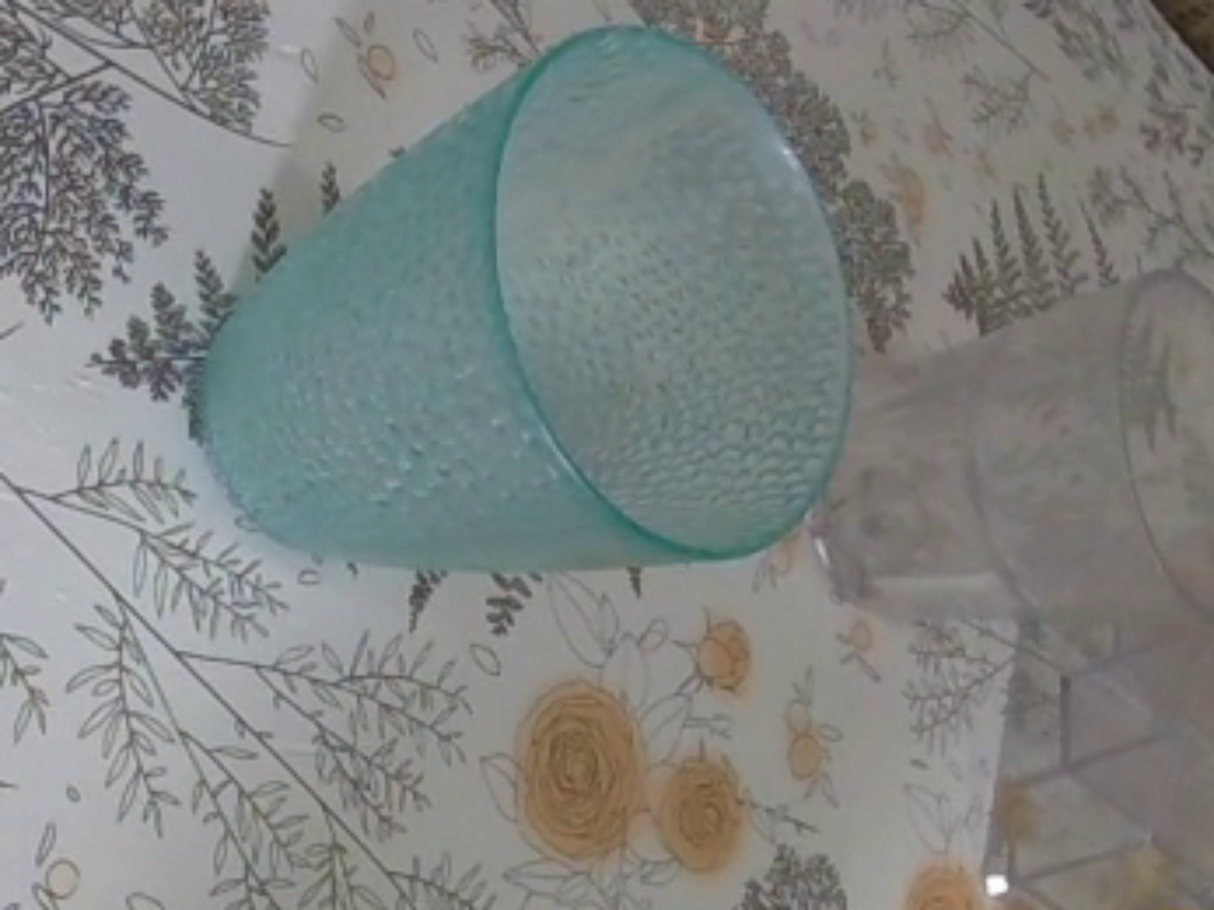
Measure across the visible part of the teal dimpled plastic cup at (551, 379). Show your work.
True size ~ 7.0 cm
Edge pixels: (396, 158), (679, 562)
Size in the image = sqrt((679 - 396)**2 + (562 - 158)**2) = 493 px
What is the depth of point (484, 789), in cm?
28.5
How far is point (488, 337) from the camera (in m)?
0.172
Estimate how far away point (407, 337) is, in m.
0.186
